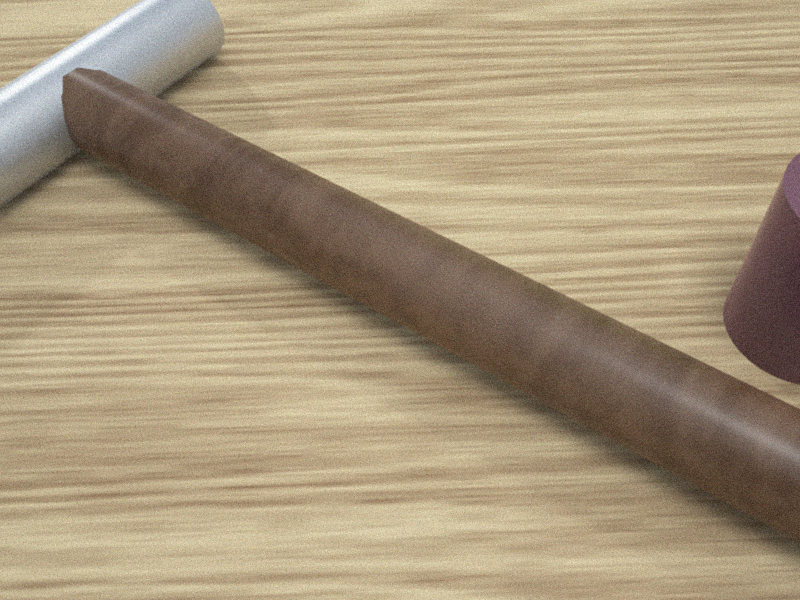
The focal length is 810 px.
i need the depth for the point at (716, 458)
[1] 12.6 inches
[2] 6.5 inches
[2]
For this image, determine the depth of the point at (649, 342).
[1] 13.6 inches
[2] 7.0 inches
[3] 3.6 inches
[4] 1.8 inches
[2]
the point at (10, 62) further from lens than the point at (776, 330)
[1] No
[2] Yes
[2]
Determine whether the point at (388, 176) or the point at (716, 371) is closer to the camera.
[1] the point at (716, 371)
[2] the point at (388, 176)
[1]
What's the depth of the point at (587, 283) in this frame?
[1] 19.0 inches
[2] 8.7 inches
[2]
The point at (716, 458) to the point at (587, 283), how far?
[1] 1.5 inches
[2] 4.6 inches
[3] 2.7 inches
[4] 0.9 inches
[3]
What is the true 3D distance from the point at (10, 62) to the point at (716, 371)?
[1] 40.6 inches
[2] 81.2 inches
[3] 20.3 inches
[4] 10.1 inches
[4]
